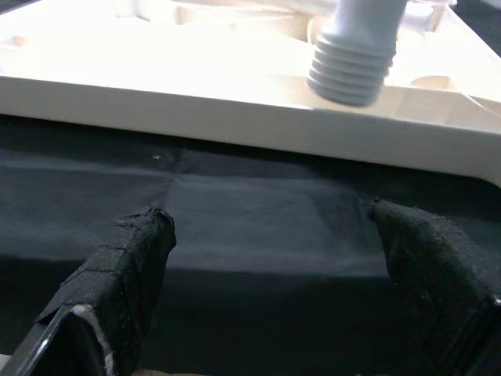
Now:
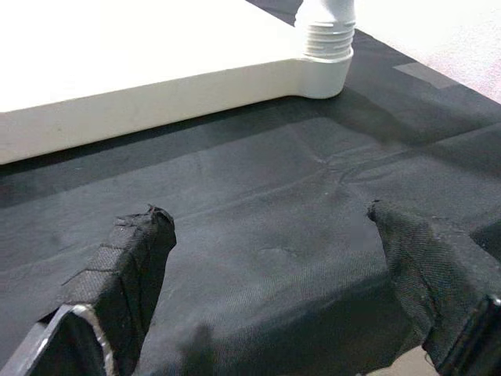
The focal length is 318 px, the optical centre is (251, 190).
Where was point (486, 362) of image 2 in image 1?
on the gripper
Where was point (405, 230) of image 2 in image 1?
on the gripper
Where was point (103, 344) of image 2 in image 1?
on the gripper
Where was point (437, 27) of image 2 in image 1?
out of view
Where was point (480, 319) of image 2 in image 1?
on the gripper
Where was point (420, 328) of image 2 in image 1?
on the gripper
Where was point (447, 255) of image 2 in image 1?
on the gripper
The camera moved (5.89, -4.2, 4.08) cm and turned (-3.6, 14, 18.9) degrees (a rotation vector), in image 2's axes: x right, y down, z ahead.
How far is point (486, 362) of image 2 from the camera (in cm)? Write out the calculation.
Same point in image 1: it moves with the camera, so can't triangulate
Estimated depth ≈ 6.2 cm
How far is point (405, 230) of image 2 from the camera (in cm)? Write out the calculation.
Same point in image 1: it moves with the camera, so can't triangulate
Estimated depth ≈ 8.5 cm
